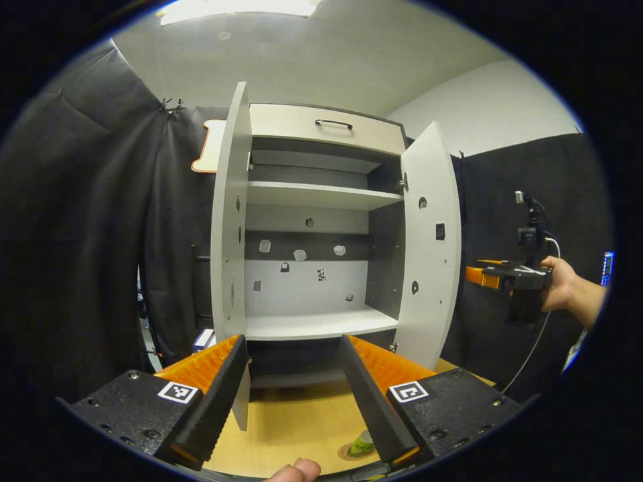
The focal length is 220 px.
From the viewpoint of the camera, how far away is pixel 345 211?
88.0 centimetres

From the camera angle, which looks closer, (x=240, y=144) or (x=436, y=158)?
(x=240, y=144)

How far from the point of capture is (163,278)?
26.76 inches

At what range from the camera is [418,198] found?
557 mm

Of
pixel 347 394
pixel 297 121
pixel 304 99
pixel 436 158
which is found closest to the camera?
pixel 436 158

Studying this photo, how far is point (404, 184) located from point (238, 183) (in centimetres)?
48.7

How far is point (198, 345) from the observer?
1.591 feet

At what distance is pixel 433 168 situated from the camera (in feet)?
1.569

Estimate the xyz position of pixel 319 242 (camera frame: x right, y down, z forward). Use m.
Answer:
(-0.009, 0.004, 0.837)

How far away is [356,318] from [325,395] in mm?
382

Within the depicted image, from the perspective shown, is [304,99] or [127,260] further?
[304,99]

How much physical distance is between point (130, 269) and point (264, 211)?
1.902 ft

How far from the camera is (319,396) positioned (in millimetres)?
610

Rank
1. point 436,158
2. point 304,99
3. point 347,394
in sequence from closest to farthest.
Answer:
point 436,158, point 347,394, point 304,99

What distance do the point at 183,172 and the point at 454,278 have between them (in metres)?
1.012

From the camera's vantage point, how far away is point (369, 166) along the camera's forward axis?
2.565 ft

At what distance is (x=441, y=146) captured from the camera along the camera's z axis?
426 mm

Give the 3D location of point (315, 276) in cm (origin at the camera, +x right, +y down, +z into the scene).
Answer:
(-2.0, 15.5, 82.0)

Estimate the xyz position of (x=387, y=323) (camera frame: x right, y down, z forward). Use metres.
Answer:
(0.217, 0.294, 0.614)

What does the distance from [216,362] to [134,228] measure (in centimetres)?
77.6

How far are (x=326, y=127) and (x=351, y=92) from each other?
1902 millimetres

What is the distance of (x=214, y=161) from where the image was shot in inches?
29.13

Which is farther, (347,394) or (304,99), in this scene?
(304,99)
